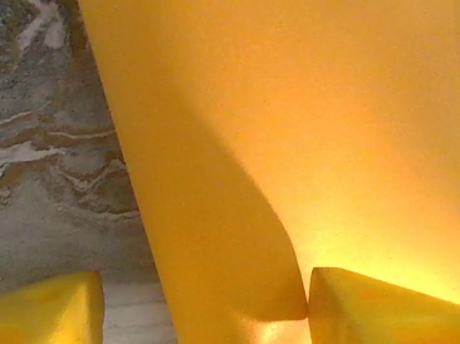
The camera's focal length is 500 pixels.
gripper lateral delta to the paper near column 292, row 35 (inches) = right by 0.7
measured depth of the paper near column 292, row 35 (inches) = 3.7
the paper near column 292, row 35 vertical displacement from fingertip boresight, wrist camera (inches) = up by 1.7
